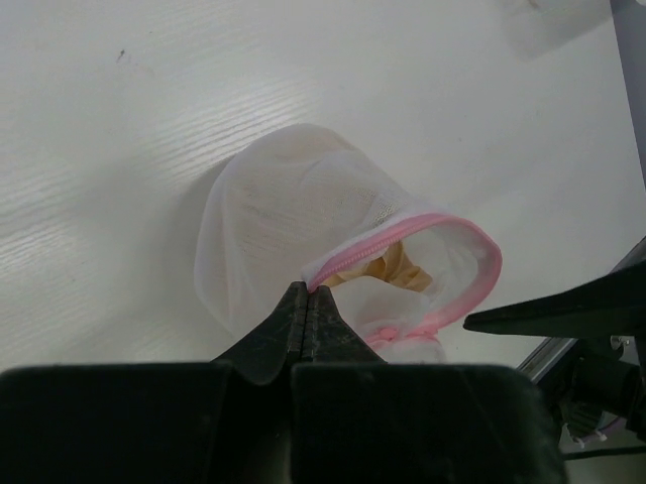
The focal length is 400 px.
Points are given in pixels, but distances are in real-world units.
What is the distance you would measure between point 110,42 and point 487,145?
33.5 centimetres

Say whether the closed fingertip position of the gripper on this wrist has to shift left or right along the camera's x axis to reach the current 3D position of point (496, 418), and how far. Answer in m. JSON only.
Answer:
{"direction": "right", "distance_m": 0.019}

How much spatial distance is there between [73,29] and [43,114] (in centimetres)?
5.2

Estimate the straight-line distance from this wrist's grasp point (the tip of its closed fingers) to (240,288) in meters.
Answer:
0.13

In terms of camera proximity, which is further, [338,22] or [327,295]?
[338,22]

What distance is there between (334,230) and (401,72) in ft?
0.55

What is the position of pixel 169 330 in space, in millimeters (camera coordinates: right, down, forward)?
(-104, 55, 260)

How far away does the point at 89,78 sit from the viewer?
0.752 ft

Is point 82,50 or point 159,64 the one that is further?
point 159,64

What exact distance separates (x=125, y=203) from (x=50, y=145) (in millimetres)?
49

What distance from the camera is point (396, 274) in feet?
0.97

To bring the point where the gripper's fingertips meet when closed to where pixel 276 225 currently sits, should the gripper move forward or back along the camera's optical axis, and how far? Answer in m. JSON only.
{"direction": "forward", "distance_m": 0.120}

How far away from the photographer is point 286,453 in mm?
65

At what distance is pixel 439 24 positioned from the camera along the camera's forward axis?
35.8 centimetres

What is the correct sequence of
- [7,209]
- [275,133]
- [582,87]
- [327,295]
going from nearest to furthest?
1. [327,295]
2. [7,209]
3. [275,133]
4. [582,87]

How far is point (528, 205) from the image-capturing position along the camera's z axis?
1.427 feet

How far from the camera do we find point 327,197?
27.4cm

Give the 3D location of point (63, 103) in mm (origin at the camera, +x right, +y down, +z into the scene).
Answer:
(-151, -83, 224)

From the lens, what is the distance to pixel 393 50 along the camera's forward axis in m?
0.33

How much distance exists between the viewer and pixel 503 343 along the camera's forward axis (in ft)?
1.40

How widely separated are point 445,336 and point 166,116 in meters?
0.31

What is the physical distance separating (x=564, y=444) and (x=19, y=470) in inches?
24.29

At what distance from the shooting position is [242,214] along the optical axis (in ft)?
0.88

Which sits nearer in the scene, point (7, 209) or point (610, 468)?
point (7, 209)

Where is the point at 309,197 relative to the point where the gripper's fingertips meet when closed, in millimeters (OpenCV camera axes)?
(-6, -51, 122)

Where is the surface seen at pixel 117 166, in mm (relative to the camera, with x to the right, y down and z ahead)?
(-127, -49, 239)

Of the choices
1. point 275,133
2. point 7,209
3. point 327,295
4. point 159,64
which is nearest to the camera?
point 327,295
